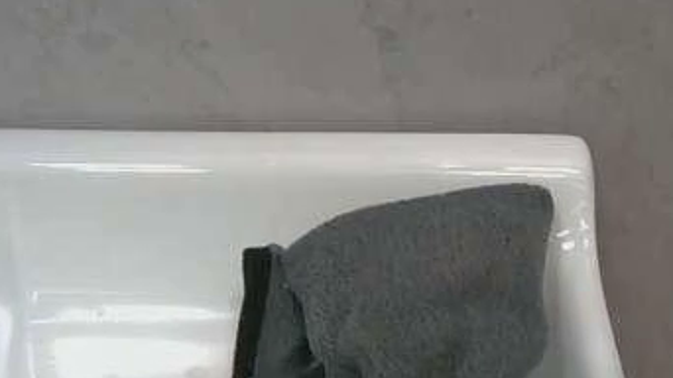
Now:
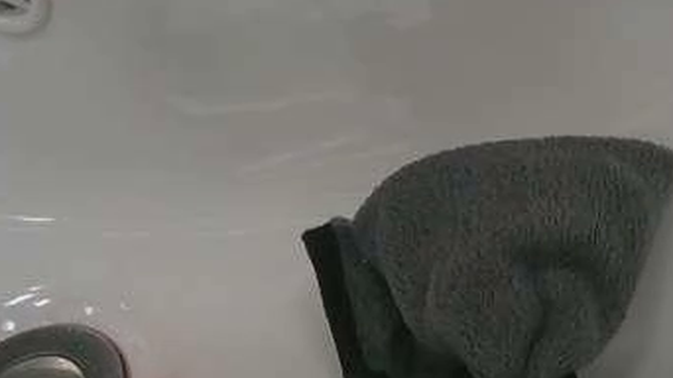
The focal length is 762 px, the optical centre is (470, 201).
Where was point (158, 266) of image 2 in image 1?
out of view
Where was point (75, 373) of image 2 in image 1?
out of view
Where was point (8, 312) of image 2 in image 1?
out of view
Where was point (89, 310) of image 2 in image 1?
out of view
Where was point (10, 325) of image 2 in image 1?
out of view
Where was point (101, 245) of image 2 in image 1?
out of view
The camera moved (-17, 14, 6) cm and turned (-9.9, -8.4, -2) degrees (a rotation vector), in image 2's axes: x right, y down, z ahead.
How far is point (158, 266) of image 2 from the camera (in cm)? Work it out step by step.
In image 1: out of view, so can't triangulate
Depth ≈ 28.4 cm
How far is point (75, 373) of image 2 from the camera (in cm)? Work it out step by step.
In image 1: out of view, so can't triangulate
Depth ≈ 26.7 cm
